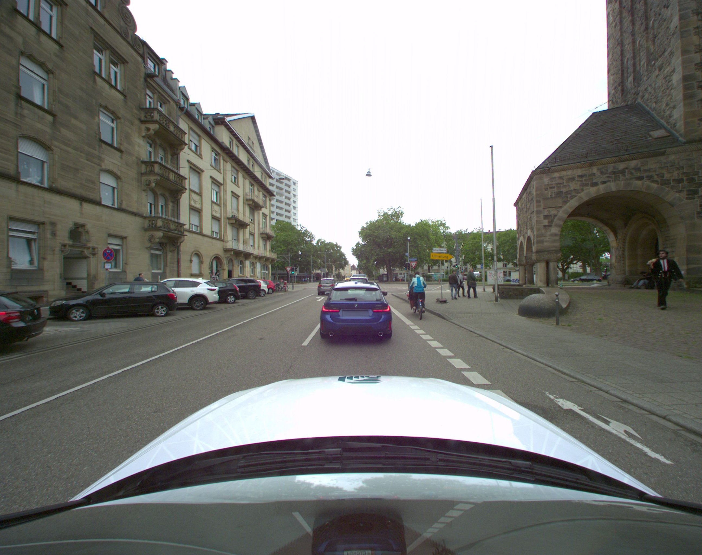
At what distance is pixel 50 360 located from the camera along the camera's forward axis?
551cm

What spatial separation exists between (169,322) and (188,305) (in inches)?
130

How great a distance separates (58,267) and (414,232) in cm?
6343

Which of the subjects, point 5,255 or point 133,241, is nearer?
point 5,255

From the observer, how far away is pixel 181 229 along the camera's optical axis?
20.0 metres

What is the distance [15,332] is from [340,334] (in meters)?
7.07

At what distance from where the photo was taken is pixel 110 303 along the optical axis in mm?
10381

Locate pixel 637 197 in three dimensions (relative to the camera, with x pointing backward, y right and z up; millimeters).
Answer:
(-12709, 13609, 3763)

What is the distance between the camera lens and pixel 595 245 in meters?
55.2

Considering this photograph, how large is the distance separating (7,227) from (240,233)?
22.2 meters

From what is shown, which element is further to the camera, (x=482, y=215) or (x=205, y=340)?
(x=482, y=215)

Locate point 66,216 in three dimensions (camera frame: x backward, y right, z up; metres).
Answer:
(-12.94, -14.26, 2.87)

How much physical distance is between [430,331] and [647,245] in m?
17.0

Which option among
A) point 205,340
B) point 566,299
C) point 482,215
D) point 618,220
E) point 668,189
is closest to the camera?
point 205,340

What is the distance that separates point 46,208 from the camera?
1215cm

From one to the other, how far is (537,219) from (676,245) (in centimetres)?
564

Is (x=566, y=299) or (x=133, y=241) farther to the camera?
(x=133, y=241)

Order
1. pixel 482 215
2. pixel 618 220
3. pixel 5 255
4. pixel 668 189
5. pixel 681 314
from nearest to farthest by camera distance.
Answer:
pixel 681 314 → pixel 5 255 → pixel 668 189 → pixel 618 220 → pixel 482 215

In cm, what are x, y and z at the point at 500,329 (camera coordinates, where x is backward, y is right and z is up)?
(-737, 404, -147)

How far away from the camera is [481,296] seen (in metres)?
16.4

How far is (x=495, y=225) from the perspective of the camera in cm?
1319

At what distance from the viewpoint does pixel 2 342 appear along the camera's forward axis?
222 inches

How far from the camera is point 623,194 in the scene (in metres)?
12.9
